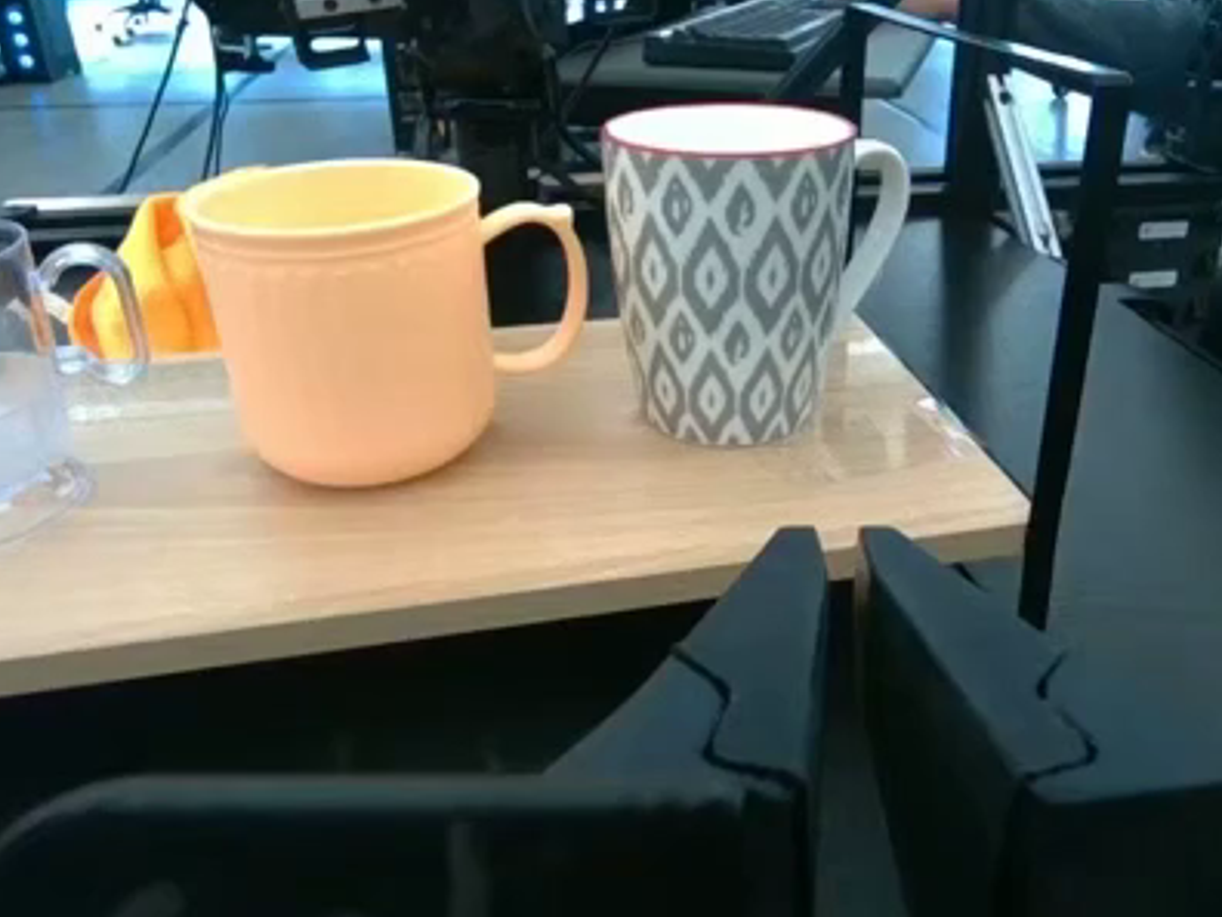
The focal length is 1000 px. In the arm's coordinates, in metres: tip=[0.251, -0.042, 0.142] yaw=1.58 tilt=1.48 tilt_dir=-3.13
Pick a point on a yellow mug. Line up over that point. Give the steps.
Yellow mug: pixel (356, 307)
Going straight down, the gripper lands: below the image
Gap right in the image ≈ -0.124 m
Gap up in the image ≈ 0.183 m
Image right, in the arm's axes = (cos(yaw), sin(yaw)) = (cos(1.58), sin(1.58)) = (-0.009, 1.000)
Image up, in the arm's axes = (-sin(yaw), cos(yaw)) = (-1.000, -0.009)
Move = gap right × image right + gap up × image up = -0.124 × (-0.009, 1.000) + 0.183 × (-1.000, -0.009) = (-0.182, -0.126) m
Goal = tip + move = (0.251, -0.042) + (-0.182, -0.126) = (0.069, -0.168) m
Distance to move = √((-0.182)² + (-0.126)²) = 0.221 m
Lined up before moving (within 0.02 m)? 0.221 ≥ 0.02, so no
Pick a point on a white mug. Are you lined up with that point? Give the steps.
White mug: pixel (739, 270)
Going straight down, the gripper lands: below the image
Gap right in the image ≈ -0.013 m
Gap up in the image ≈ 0.213 m
Image right, in the arm's axes = (cos(yaw), sin(yaw)) = (cos(1.58), sin(1.58)) = (-0.009, 1.000)
Image up, in the arm's axes = (-sin(yaw), cos(yaw)) = (-1.000, -0.009)
Move = gap right × image right + gap up × image up = -0.013 × (-0.009, 1.000) + 0.213 × (-1.000, -0.009) = (-0.213, -0.015) m
Goal = tip + move = (0.251, -0.042) + (-0.213, -0.015) = (0.038, -0.057) m
Distance to move = √((-0.213)² + (-0.015)²) = 0.214 m
Lined up (within 0.02 m)? 0.214 ≥ 0.02, so no
